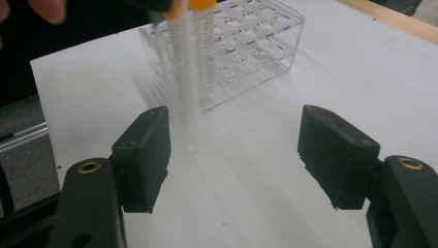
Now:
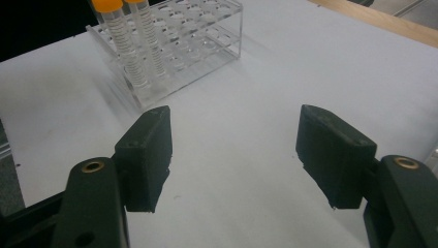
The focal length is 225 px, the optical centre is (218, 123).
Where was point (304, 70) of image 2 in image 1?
[361, 92]
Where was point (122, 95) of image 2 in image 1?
[164, 101]
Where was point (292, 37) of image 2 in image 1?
[346, 53]
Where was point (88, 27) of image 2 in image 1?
[140, 29]
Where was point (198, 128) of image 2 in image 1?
[246, 147]
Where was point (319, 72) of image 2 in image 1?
[379, 96]
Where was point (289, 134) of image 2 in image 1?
hidden
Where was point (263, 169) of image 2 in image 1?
[319, 204]
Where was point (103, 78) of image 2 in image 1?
[146, 80]
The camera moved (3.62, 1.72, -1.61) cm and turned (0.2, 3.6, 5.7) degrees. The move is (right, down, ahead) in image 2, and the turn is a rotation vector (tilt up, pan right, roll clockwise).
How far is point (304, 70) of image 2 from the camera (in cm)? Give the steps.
Same point in image 1: (361, 92)
Lens distortion: small
Corrected for the turn = (361, 92) rotated by (-0.2, -3.6, -5.7) degrees = (338, 81)
Parallax in x = 338 - 304 = 34 px
Pixels from centre = 338 - 218 = 120 px
Depth = (focal length * move right - pixels from centre * move ahead) / parallax = (225 * 3.62 - 120 * (-1.61)) / 34 = (814.5 - (-193.2)) / 34 = 1007.7 / 34 = 29.6 cm
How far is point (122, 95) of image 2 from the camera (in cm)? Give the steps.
Same point in image 1: (164, 101)
Lens distortion: small
Corrected for the turn = (164, 101) rotated by (-0.2, -3.6, -5.7) degrees = (147, 108)
Parallax in x = 147 - 122 = 25 px
Pixels from centre = 147 - 218 = -71 px
Depth = (focal length * move right - pixels from centre * move ahead) / parallax = (225 * 3.62 - (-71) * (-1.61)) / 25 = (814.5 - 114.31) / 25 = 700.19 / 25 = 28.0 cm
